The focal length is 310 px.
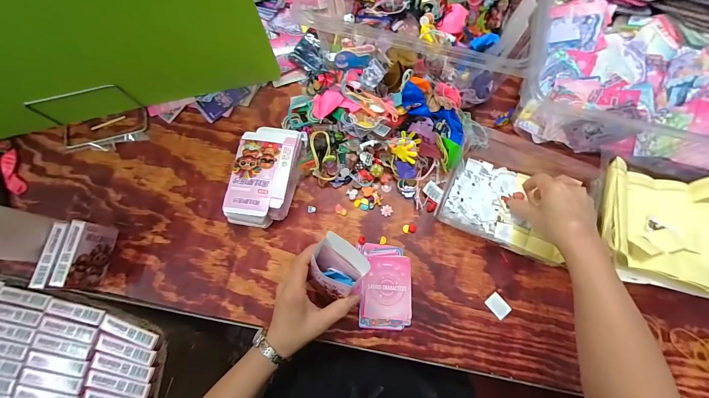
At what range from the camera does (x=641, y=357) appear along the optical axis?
0.30 metres

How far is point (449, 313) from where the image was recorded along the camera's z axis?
17.77 inches

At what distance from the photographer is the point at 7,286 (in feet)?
1.68

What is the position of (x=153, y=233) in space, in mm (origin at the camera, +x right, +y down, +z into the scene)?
(-330, 57, 507)

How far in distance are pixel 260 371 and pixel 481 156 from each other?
0.46 meters

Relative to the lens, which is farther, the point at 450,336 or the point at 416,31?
the point at 416,31

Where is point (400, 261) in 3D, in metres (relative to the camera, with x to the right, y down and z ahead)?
(0.068, 0.093, 0.459)

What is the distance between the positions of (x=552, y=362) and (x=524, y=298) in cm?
8.7

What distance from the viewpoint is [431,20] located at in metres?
0.51

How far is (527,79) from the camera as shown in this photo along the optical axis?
16.06 inches

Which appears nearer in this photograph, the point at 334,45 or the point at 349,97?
the point at 349,97

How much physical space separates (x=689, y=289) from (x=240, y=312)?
588 mm

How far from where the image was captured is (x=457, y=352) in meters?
0.44

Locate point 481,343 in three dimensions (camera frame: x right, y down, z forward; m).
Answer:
(0.182, 0.206, 0.441)

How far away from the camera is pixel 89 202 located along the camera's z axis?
525 millimetres

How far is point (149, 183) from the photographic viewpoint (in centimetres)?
53.4

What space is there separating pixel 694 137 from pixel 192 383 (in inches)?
33.32

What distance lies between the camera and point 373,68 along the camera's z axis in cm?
48.9

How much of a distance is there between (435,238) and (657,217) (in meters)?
0.29

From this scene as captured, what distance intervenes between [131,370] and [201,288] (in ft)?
0.45

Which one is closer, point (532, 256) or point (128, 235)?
point (532, 256)
